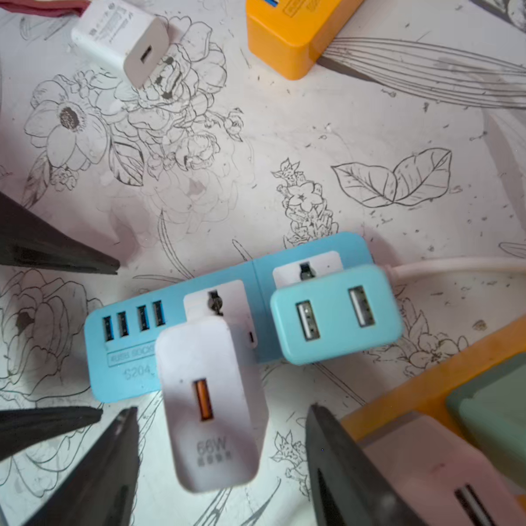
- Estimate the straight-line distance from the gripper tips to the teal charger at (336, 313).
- About 5.1cm.
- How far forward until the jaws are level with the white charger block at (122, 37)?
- Estimated 19.4cm.
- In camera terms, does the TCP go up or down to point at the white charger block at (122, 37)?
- Up, in its own frame.
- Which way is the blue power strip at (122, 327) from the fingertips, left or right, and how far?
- Approximately 5.3cm left.
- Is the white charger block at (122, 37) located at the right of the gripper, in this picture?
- No.
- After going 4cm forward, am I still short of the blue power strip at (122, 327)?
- Yes.
